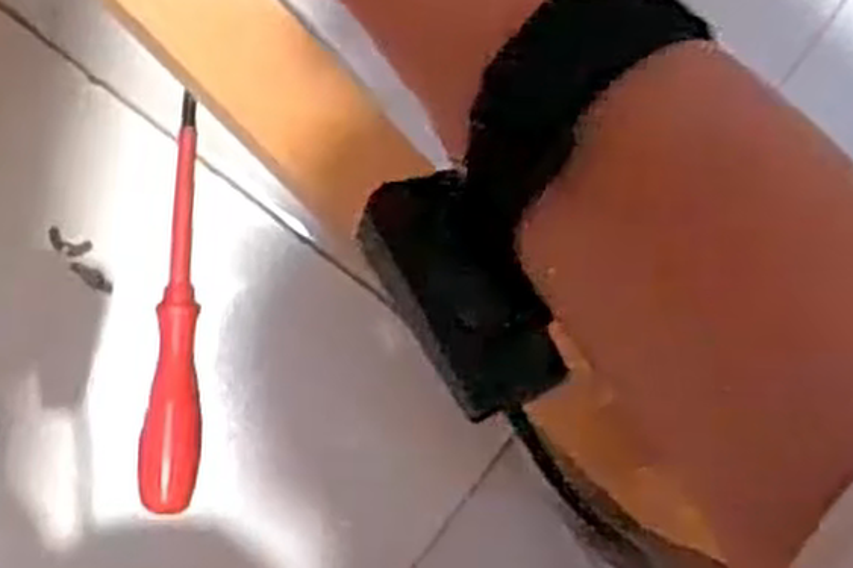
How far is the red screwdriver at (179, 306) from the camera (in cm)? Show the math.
Edge pixels: (184, 92), (184, 510)
Actual size across the line of sight ≈ 18.8 cm
Apparent size = 510 − 92 = 418 px
Focal length ≈ 1180 px
Depth = focal length × actual size / apparent size = 1180 × 18.8 / 418 = 53.1 cm
